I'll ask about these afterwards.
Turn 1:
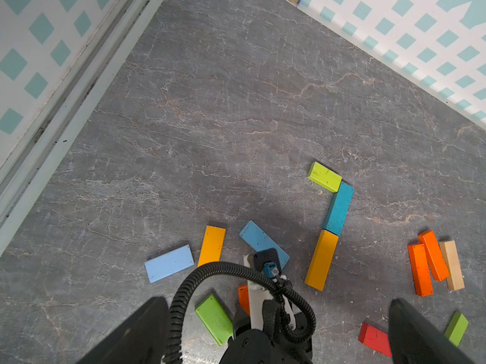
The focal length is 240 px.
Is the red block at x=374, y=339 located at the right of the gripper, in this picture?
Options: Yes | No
Yes
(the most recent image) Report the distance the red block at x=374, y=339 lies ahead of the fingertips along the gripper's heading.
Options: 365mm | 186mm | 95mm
186mm
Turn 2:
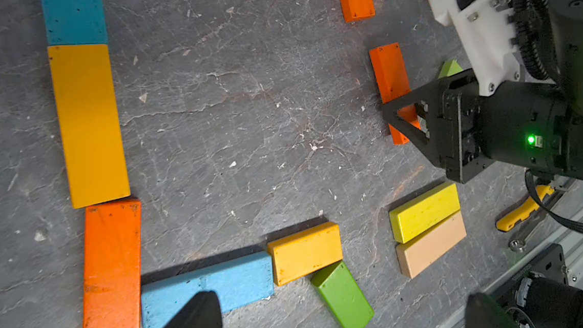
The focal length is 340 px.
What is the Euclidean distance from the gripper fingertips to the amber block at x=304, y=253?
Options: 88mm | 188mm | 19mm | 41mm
188mm
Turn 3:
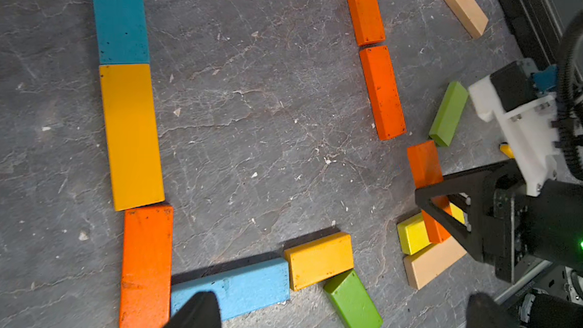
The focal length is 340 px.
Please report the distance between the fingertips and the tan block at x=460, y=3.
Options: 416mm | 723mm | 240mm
416mm
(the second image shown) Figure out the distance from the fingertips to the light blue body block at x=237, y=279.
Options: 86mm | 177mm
177mm
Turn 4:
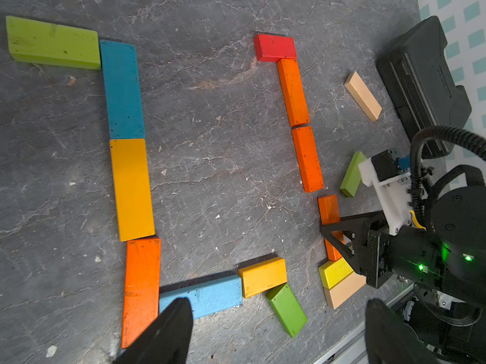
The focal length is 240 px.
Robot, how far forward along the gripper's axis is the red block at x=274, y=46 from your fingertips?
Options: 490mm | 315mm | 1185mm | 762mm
315mm
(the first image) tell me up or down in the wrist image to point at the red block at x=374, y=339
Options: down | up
down
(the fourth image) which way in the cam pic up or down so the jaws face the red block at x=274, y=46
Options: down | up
up
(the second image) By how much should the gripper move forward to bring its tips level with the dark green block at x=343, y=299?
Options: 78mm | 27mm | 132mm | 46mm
132mm
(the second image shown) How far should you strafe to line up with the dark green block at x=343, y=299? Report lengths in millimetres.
4mm right
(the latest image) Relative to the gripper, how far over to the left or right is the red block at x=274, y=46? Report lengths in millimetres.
2mm left
